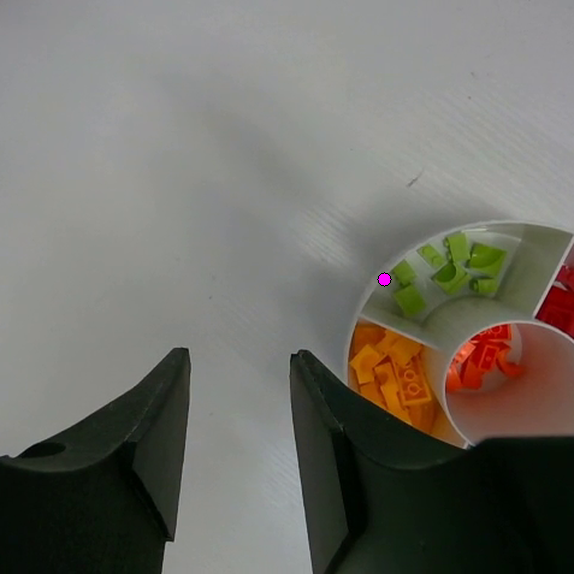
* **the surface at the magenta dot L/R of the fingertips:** right
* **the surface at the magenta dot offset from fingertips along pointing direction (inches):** 5
